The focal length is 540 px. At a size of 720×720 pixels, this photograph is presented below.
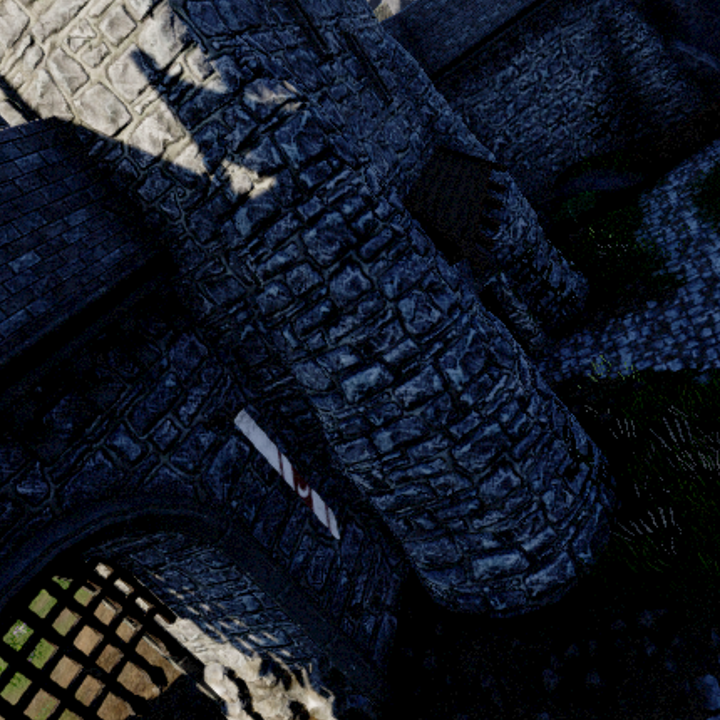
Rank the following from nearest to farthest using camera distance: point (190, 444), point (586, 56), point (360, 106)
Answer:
point (190, 444) < point (360, 106) < point (586, 56)

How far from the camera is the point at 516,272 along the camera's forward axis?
603 inches

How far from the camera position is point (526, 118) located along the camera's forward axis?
71.2 ft

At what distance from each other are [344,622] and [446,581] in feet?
6.57

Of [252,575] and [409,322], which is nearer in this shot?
[409,322]

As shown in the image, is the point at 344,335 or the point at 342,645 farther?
the point at 342,645

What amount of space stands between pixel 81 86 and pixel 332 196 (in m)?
4.09

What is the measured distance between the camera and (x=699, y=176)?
57.6 feet

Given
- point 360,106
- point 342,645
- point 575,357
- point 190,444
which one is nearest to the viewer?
point 190,444

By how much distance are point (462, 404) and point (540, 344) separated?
7833 mm

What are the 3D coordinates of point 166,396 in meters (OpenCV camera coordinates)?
(-3.06, 0.53, 8.62)

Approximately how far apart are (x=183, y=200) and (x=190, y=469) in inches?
167

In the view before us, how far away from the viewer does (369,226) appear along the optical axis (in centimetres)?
802

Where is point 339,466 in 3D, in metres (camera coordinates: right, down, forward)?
(-0.39, 1.99, 10.51)

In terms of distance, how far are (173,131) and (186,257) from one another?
2.08 meters

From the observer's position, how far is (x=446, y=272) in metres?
8.75

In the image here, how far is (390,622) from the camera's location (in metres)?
11.2

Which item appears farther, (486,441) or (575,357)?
(575,357)

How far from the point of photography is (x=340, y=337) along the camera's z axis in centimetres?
844

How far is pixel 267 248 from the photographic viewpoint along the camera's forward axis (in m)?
8.20

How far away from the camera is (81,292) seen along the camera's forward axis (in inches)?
293

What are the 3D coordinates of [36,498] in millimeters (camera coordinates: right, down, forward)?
(-3892, 1628, 6674)

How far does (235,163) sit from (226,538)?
222 inches
